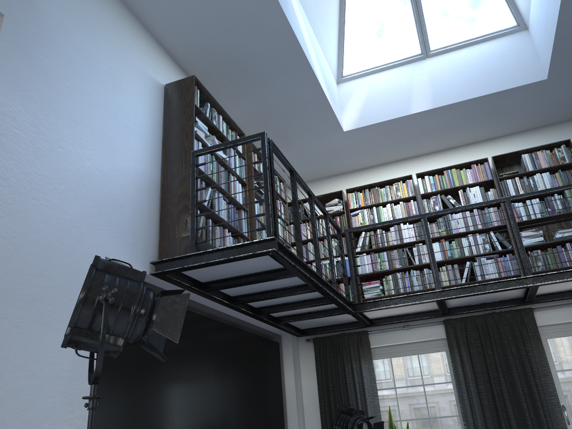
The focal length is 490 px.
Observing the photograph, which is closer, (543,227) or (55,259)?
(55,259)

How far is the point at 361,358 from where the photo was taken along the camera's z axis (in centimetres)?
574

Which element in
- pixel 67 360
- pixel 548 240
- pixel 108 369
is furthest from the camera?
pixel 548 240

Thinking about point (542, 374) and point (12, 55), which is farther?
point (542, 374)

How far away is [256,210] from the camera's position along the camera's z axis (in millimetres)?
4961

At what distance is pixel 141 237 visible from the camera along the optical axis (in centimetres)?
346

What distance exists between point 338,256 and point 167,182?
289cm

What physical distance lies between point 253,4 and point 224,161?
1.34 metres

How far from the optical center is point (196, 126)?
4049 millimetres

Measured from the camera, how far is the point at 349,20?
5.71 meters

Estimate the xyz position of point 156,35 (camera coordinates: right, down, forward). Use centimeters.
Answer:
(-112, -137, 427)

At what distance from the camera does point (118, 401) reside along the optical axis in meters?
3.06

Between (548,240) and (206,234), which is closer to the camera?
(206,234)

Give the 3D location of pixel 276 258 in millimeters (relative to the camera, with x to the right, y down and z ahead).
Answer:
(-62, 431, 3347)

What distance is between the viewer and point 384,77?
235 inches

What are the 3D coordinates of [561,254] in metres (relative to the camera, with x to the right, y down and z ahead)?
(2.92, 0.63, 5.25)

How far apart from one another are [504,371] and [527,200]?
1876 mm

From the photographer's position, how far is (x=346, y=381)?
18.6 feet

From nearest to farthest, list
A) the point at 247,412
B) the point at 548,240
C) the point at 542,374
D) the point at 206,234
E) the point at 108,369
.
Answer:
the point at 108,369 → the point at 206,234 → the point at 247,412 → the point at 542,374 → the point at 548,240

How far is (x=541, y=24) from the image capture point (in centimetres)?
499

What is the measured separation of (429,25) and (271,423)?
4700mm

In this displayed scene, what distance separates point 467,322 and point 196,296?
3.13 m

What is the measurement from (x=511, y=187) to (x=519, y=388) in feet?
7.14
